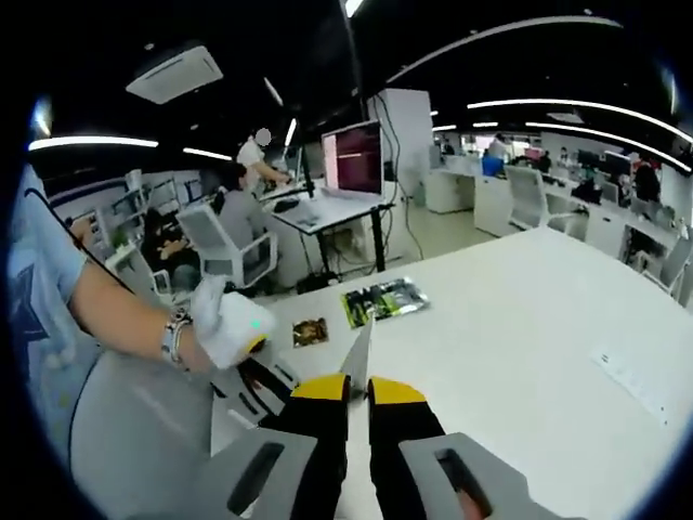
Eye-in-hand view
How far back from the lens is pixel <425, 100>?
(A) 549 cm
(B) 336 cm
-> (B) 336 cm
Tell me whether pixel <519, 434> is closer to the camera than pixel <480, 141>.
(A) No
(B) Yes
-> (B) Yes
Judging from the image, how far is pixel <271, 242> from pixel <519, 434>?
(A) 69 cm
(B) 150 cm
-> (B) 150 cm
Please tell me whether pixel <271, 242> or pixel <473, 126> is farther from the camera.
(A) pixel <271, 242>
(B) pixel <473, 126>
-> (B) pixel <473, 126>
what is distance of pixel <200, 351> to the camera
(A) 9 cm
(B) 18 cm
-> (B) 18 cm
